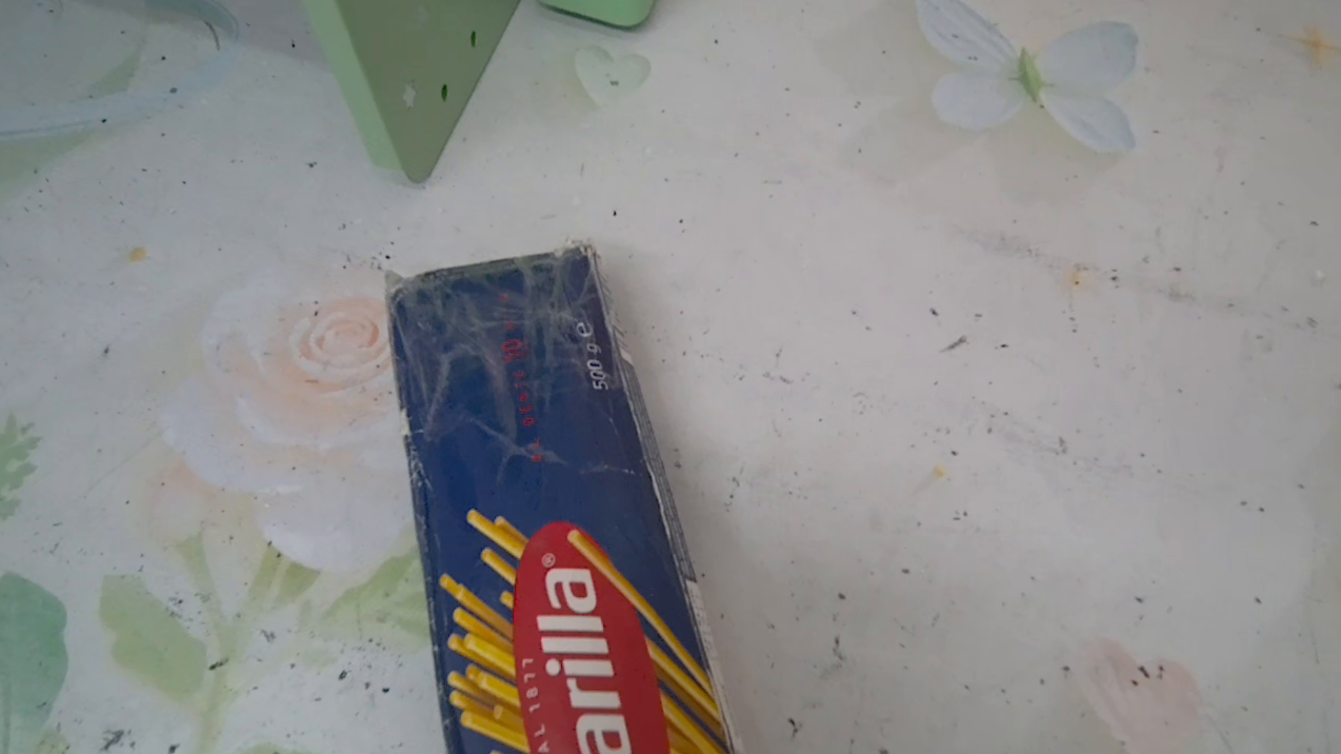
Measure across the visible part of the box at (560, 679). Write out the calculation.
True size ≈ 6.8 cm
Endpoints: (440, 709), (706, 644)
Size in the image = sqrt((706 - 440)^2 + (709 - 644)^2) = 274 px
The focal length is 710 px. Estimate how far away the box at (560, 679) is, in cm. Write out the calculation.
Depth = focal length * true size / size in the image = 710 * 6.8 / 274 = 17.6 cm
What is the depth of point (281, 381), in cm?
24.4
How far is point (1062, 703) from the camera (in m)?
0.215
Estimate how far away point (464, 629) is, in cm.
17.9
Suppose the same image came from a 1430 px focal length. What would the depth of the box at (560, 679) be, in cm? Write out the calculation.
Depth = focal length * true size / size in the image = 1430 * 6.8 / 274 = 35.5 cm
